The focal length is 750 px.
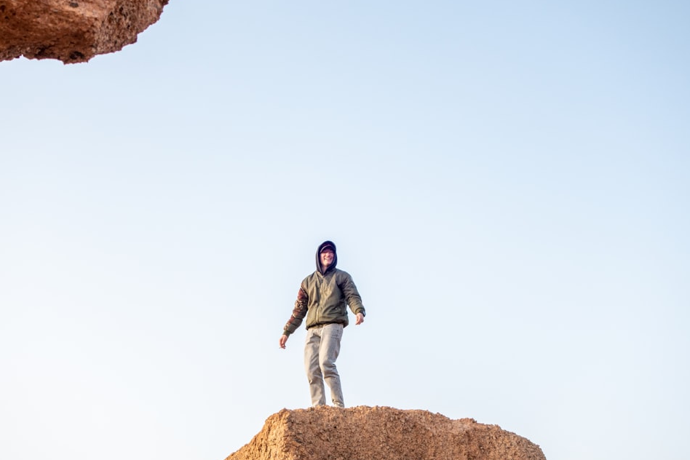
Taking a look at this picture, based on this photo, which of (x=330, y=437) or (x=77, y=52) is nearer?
(x=77, y=52)

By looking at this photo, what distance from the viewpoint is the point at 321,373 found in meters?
8.07

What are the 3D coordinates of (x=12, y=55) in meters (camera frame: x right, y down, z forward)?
(-2.13, -1.11, 4.82)

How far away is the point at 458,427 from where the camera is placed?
6847 millimetres

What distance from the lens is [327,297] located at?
833 centimetres

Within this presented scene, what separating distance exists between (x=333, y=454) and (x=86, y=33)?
3712 millimetres

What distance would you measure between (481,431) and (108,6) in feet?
15.4

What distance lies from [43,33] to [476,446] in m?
4.81

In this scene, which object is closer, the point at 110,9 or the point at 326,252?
the point at 110,9

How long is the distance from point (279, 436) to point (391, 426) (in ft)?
3.45

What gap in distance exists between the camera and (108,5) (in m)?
4.71

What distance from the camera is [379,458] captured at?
6278mm

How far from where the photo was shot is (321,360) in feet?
26.0

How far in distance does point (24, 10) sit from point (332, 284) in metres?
4.69

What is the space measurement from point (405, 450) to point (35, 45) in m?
4.29

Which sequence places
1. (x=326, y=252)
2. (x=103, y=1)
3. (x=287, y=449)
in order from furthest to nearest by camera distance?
(x=326, y=252)
(x=287, y=449)
(x=103, y=1)

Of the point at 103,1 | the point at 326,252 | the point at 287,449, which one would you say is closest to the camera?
the point at 103,1

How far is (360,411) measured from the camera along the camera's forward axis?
21.6ft

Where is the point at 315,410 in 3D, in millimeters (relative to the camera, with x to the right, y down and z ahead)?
(-255, 1564, 6489)

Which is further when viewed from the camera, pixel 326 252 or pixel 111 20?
pixel 326 252

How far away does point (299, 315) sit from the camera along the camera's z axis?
874 centimetres

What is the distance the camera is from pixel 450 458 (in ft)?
21.4

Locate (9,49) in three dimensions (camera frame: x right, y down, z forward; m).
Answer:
(-2.12, -1.14, 4.75)
